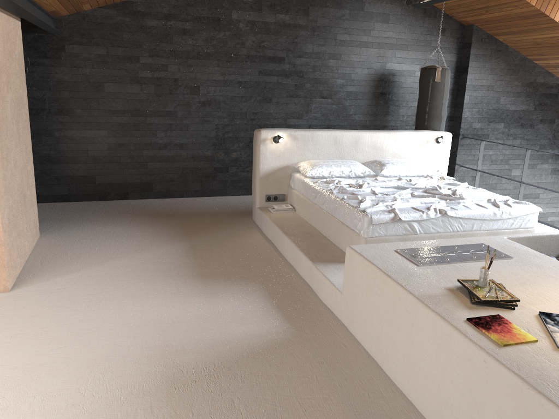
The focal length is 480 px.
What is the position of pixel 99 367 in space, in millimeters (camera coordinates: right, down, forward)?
(-1051, 929, 2827)

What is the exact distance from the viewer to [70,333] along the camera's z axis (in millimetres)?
3190

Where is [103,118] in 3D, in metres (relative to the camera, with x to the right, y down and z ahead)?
(-2.29, -1.17, 6.30)

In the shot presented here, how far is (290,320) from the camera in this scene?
3.48 meters

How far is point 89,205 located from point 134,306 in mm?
3131

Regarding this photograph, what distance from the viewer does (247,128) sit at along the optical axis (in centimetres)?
694

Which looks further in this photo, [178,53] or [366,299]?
[178,53]

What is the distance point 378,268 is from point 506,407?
1.14 meters

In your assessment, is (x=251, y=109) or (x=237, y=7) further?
(x=251, y=109)

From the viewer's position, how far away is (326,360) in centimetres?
299

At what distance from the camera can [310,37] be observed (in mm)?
6900

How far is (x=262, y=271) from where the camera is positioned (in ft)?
14.2

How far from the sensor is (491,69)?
773 centimetres

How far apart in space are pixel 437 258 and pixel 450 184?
2.40 metres

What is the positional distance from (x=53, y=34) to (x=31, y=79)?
604 mm

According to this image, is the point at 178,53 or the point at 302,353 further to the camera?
the point at 178,53

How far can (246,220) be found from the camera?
5.91 m

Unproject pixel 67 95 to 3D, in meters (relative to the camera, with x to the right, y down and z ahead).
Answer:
(-2.67, -1.43, 6.10)

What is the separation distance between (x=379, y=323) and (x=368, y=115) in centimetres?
509

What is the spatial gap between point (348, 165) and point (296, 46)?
2.34 metres

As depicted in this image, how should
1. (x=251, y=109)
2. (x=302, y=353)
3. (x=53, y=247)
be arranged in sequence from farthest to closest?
(x=251, y=109)
(x=53, y=247)
(x=302, y=353)

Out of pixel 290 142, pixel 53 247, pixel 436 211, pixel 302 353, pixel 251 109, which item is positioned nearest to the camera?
pixel 302 353

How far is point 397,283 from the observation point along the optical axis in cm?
274
